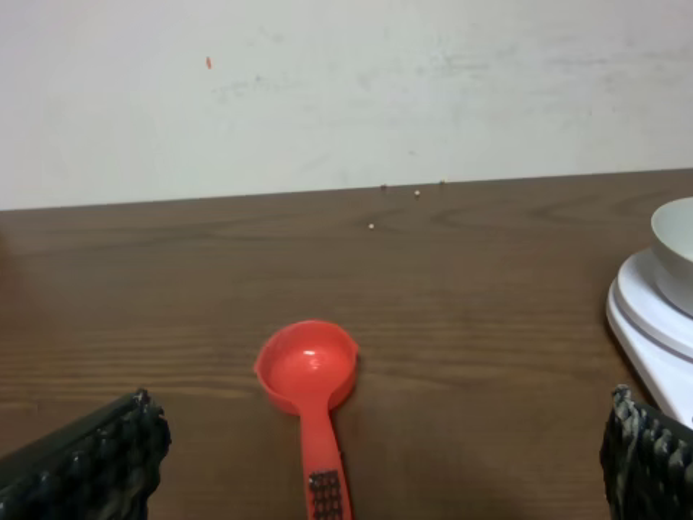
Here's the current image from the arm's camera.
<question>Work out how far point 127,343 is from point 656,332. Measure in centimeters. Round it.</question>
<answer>~39 cm</answer>
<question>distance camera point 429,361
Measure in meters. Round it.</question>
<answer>~0.33 m</answer>
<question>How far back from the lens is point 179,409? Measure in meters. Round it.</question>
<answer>~0.32 m</answer>
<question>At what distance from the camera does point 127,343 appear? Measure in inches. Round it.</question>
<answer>~15 in</answer>
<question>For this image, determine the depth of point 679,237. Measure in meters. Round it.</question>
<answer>~0.33 m</answer>
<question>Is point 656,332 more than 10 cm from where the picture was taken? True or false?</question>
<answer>True</answer>
